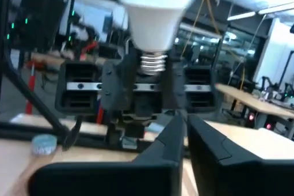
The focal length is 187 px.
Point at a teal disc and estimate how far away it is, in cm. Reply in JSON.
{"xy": [44, 144], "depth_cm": 52.2}
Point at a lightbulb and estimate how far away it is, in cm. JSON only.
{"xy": [153, 14], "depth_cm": 12.8}
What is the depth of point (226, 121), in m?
3.886
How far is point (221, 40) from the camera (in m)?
4.606
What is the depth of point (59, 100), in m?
0.195
